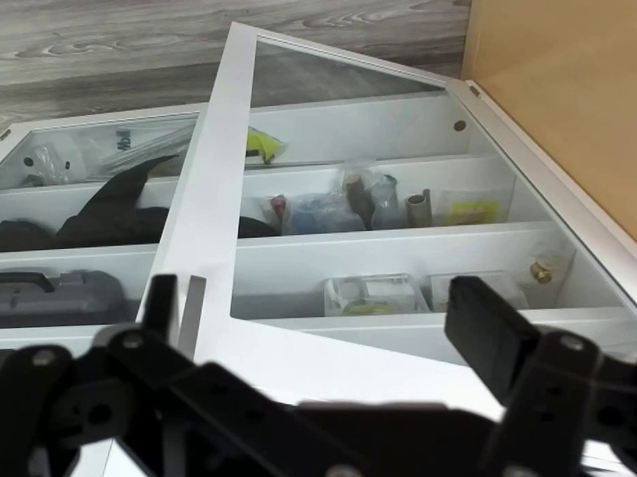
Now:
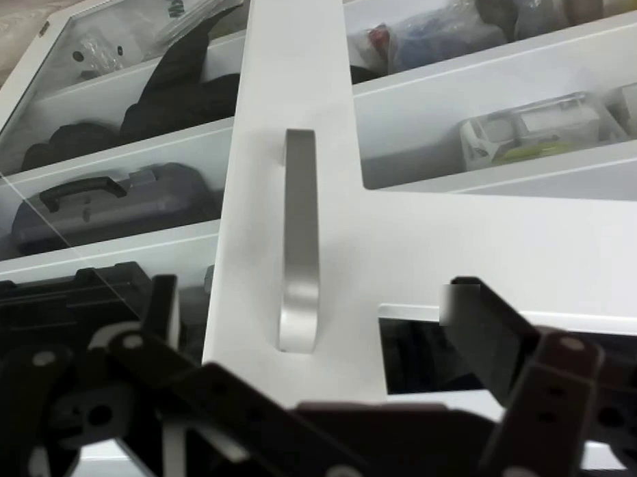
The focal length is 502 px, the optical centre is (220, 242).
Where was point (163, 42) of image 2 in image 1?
[107, 167]
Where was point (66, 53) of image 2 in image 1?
[19, 157]
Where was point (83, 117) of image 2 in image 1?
[24, 217]
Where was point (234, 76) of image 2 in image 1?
[163, 210]
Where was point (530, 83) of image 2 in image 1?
[373, 261]
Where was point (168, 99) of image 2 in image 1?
[105, 217]
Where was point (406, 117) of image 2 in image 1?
[287, 269]
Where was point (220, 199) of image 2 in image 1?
[135, 311]
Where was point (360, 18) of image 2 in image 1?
[267, 187]
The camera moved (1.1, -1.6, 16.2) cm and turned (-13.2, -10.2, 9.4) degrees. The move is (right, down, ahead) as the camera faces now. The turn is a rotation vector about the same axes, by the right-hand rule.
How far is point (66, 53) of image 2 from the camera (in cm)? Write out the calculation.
Match in image 1: (19, 157)
Lens distortion: small
Corrected for the turn = (19, 157) rotated by (13.2, 10.2, -9.4) degrees = (88, 68)
Parallax in x = 88 - 66 = 22 px
Pixels from centre = 88 - 220 = -132 px
Depth = (focal length * move right - pixels from centre * move ahead) / parallax = (502 * 1.1 - (-132) * 16.2) / 22 = (552.2 - (-2138.4)) / 22 = 2690.6 / 22 = 122.3 cm
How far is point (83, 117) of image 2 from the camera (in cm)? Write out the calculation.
Match in image 1: (24, 217)
Lens distortion: small
Corrected for the turn = (24, 217) rotated by (13.2, 10.2, -9.4) degrees = (106, 127)
Parallax in x = 106 - 83 = 23 px
Pixels from centre = 106 - 220 = -114 px
Depth = (focal length * move right - pixels from centre * move ahead) / parallax = (502 * 1.1 - (-114) * 16.2) / 23 = (552.2 - (-1846.8)) / 23 = 2399 / 23 = 104.3 cm
